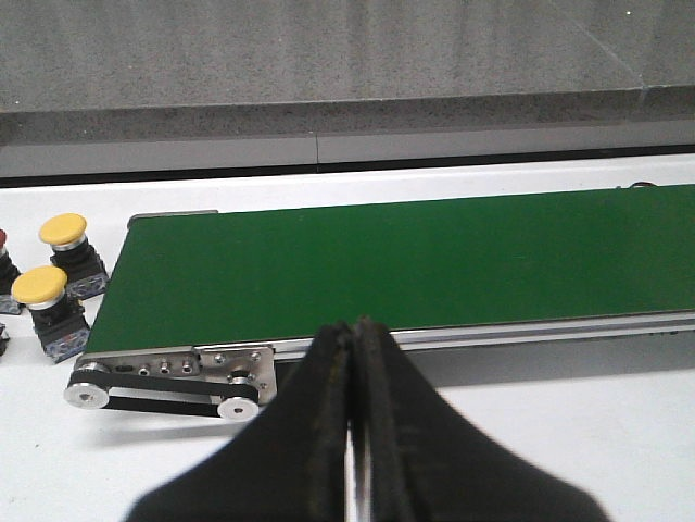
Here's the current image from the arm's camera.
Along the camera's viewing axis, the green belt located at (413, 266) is 42.4 cm out.
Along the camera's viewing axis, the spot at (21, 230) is 57.5 cm out.
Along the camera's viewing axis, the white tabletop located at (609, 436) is 38.5 cm out.
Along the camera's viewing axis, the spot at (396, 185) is 62.9 cm out.
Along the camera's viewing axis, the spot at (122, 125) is 59.6 cm out.
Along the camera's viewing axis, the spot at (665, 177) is 62.8 cm out.
